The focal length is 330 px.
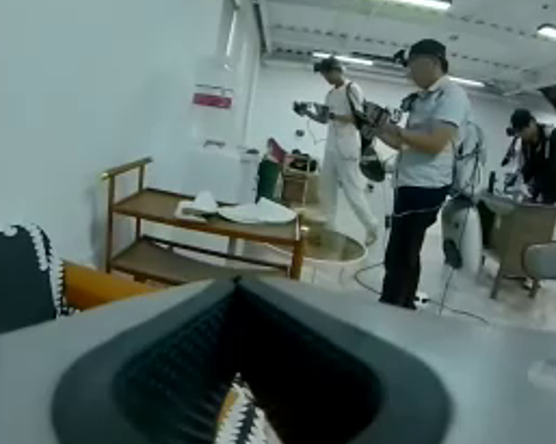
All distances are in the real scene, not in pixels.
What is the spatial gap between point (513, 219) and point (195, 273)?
8.804 feet

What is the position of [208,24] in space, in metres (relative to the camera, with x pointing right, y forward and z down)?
(-0.455, 1.932, -1.346)

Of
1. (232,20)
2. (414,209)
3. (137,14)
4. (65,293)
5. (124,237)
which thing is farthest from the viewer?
(232,20)

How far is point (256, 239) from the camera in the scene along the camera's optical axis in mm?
1031

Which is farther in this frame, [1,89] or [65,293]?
[65,293]

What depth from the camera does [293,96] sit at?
4125 millimetres

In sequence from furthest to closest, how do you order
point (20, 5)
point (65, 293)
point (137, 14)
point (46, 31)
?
1. point (137, 14)
2. point (65, 293)
3. point (46, 31)
4. point (20, 5)

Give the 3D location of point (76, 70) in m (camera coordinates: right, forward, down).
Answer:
(-0.574, 0.746, -0.408)

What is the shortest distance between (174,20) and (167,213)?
3.334 feet

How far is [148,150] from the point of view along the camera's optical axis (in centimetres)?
146.2

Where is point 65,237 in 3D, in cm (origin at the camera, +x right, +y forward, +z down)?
(-66.3, 93.2, 8.2)

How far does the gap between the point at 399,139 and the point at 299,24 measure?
302.8cm

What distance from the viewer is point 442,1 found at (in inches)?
98.76

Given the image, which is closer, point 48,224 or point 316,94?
point 48,224

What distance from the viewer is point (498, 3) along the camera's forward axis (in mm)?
2769

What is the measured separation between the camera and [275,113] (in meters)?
4.189

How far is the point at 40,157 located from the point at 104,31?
462 millimetres

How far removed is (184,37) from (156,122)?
21.73 inches

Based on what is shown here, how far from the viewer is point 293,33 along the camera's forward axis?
148.47 inches

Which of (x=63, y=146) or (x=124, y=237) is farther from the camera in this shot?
(x=124, y=237)

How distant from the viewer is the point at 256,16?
3489mm

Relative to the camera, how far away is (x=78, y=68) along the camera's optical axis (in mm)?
754

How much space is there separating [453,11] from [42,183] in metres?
4.384
